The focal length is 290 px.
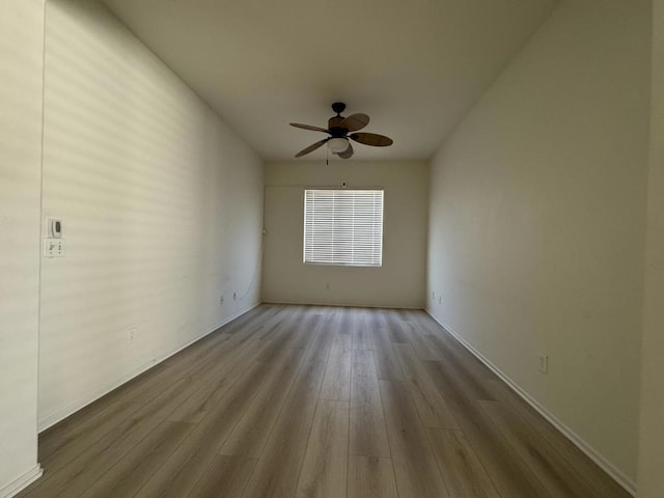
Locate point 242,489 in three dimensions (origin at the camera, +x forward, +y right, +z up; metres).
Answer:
(1.29, -0.39, -1.05)

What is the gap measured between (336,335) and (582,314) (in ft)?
8.29

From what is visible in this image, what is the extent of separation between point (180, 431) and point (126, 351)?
96 cm

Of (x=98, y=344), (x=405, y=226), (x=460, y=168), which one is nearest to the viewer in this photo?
(x=98, y=344)

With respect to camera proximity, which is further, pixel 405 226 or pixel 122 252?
pixel 405 226

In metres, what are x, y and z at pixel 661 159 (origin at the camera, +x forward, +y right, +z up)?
(0.87, 0.97, 0.26)

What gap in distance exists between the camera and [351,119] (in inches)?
113

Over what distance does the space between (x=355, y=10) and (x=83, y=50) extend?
180cm

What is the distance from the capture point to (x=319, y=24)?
214 cm

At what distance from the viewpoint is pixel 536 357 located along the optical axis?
2023mm

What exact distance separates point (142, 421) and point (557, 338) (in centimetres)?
258

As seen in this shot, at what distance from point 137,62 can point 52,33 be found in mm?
709

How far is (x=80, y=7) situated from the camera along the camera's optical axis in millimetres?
1870

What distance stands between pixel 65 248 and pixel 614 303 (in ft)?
9.92

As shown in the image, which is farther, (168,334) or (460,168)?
(460,168)

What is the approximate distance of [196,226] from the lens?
325 centimetres

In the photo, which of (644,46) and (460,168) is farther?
(460,168)

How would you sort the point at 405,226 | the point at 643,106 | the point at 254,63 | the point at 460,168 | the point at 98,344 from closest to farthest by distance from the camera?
the point at 643,106 < the point at 98,344 < the point at 254,63 < the point at 460,168 < the point at 405,226

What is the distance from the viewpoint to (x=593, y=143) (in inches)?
62.4

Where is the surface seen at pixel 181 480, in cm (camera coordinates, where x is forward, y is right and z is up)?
(133, -68, -105)

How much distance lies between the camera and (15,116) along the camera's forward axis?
1.24 meters

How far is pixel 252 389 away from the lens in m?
2.20

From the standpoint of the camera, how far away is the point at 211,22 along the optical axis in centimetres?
217
